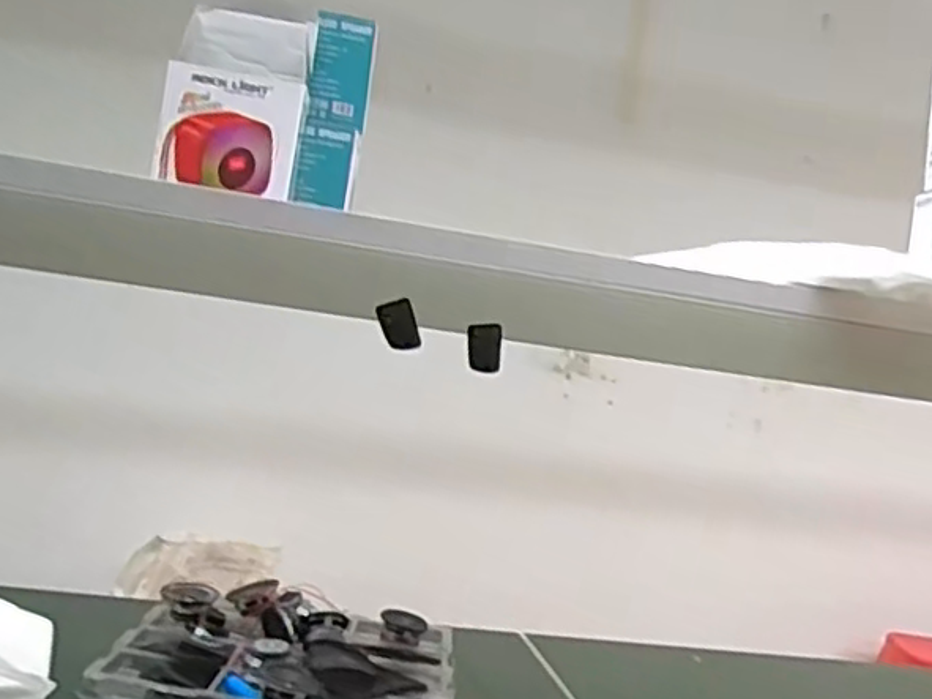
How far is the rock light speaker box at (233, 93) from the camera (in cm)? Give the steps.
Endpoints: (248, 13), (218, 189)
True span ≈ 13.2 cm
Span in the image = √((248 − 218)² + (189 − 13)²) = 179 px
Focal length ≈ 920 px
Depth = focal length × true span / span in the image = 920 × 13.2 / 179 = 67.8 cm
